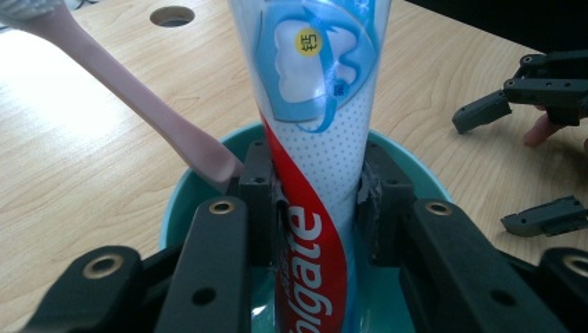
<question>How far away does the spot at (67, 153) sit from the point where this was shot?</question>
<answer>Estimated at 21.8 cm.</answer>
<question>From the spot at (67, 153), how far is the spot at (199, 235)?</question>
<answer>I'd say 21.5 cm.</answer>
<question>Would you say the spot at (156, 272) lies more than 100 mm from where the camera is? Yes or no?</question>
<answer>no</answer>
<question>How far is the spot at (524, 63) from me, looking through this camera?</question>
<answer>22.8 cm from the camera.</answer>
